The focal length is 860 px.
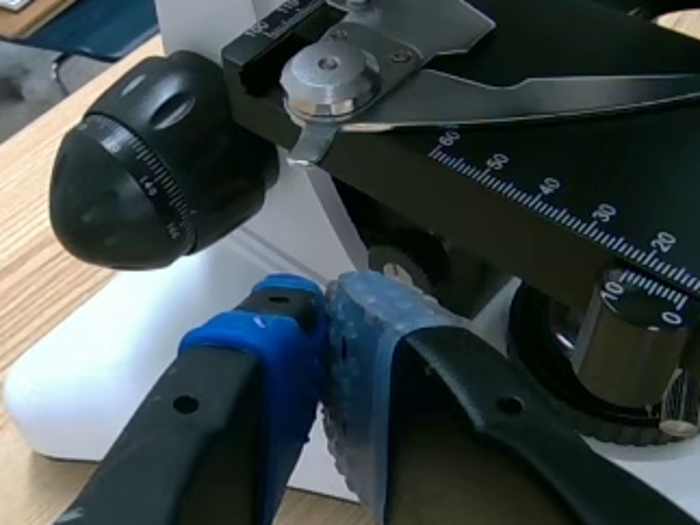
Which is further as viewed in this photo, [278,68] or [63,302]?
[63,302]

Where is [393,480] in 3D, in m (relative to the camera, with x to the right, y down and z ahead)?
(0.006, 0.029, 0.113)

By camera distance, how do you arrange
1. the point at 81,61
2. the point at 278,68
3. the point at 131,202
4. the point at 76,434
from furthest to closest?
the point at 81,61 → the point at 76,434 → the point at 131,202 → the point at 278,68

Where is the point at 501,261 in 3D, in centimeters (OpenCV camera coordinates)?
(2.6, 0.0, 15.0)

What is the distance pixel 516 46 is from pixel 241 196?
0.319 ft

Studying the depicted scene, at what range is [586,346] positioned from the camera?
13.8 centimetres

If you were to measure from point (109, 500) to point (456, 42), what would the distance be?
0.120 m

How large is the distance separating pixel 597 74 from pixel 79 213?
0.133 meters

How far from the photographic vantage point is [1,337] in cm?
36.6

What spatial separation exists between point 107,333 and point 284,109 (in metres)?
0.157

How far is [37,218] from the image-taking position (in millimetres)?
413

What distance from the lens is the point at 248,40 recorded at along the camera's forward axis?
0.176m

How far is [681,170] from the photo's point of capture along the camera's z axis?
0.145 m

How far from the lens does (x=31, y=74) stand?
1.592 meters

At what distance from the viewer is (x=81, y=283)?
1.262 ft

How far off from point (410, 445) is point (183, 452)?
0.034m

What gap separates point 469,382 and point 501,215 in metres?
0.053

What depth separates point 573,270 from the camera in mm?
141

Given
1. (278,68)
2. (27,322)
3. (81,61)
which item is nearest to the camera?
(278,68)

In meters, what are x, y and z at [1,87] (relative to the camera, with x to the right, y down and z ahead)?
(-0.664, -0.335, 1.582)

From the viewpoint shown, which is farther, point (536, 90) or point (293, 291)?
point (536, 90)

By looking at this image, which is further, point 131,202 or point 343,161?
point 131,202

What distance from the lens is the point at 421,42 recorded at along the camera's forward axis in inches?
6.64
